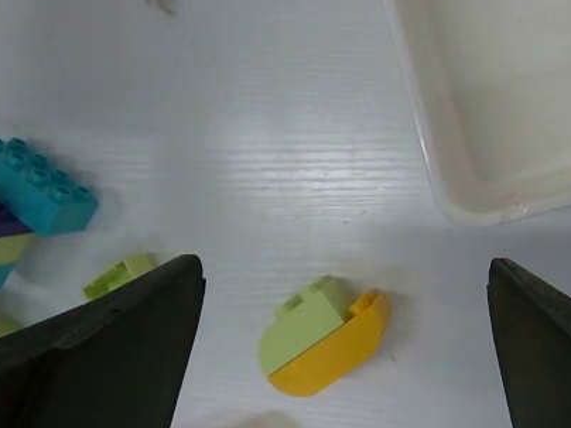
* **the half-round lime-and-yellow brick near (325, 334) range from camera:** 25.5 centimeters
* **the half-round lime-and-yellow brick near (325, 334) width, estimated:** 4.4 centimeters
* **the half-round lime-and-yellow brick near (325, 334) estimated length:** 6.7 centimeters
